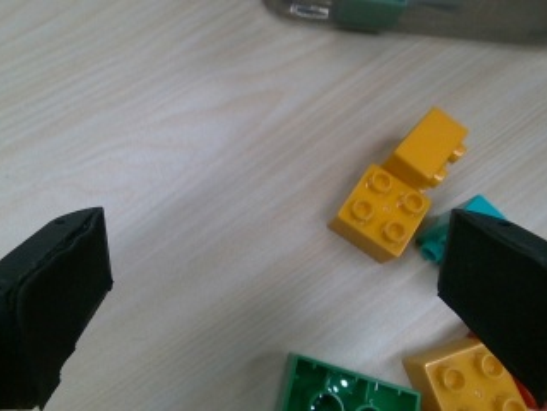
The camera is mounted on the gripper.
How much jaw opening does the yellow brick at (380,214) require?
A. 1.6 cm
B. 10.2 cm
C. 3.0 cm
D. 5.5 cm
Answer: C
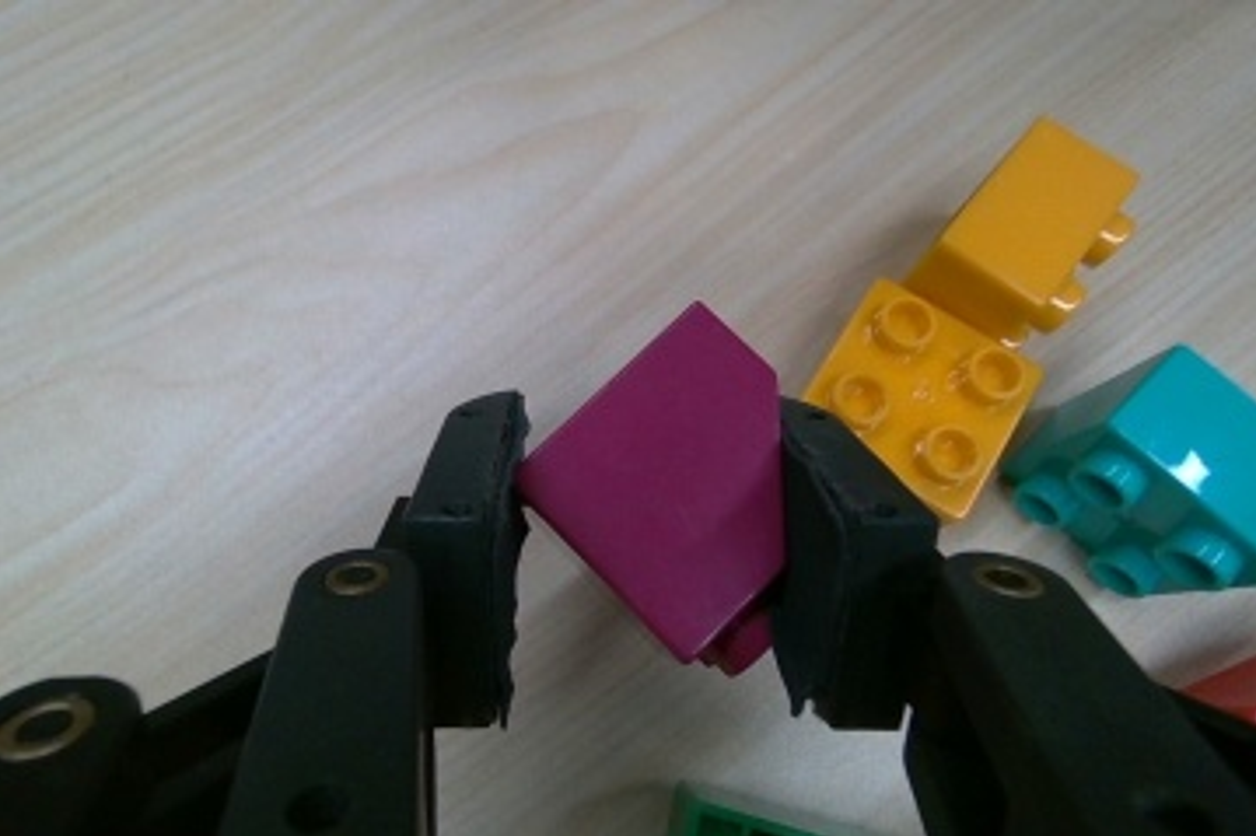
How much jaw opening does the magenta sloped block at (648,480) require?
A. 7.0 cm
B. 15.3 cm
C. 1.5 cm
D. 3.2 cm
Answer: D
